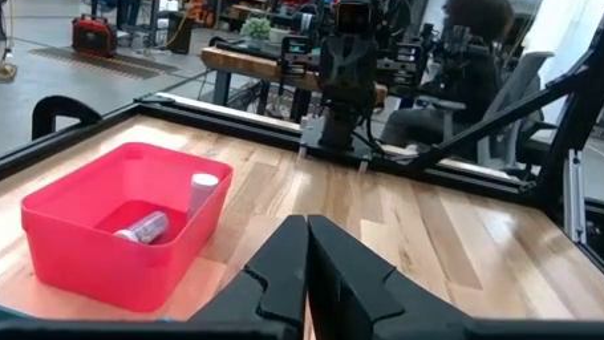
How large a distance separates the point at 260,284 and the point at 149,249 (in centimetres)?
26.3

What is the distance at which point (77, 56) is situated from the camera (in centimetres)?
492.0

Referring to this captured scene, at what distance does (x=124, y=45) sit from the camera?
517.5 cm

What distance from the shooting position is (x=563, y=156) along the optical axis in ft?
2.413

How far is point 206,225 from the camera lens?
42.4 cm

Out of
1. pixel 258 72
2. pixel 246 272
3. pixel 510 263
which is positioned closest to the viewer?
pixel 246 272

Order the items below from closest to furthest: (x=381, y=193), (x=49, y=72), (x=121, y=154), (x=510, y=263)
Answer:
(x=121, y=154) → (x=510, y=263) → (x=381, y=193) → (x=49, y=72)

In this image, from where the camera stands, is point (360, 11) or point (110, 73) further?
point (110, 73)

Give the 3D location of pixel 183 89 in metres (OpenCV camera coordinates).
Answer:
(-1.181, -0.800, 4.198)

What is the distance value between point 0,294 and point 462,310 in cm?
41.6

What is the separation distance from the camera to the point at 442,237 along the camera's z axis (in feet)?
1.926

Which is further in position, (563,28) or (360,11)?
(563,28)

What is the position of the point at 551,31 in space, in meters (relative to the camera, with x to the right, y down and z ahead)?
(2.499, -1.396, 4.427)

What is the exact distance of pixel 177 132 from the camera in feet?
2.451

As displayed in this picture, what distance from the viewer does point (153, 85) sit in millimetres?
4274

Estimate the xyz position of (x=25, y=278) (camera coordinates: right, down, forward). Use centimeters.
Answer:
(-22.9, 9.0, 34.1)

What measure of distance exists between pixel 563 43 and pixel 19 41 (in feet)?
20.036

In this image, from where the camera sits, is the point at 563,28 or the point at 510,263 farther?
the point at 563,28

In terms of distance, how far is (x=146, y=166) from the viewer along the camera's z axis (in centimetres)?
49.2

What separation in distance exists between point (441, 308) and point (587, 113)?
0.782 m

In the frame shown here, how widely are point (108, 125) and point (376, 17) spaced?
17.76 inches

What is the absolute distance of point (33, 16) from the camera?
4.856 metres

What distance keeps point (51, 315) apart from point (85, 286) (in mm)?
32
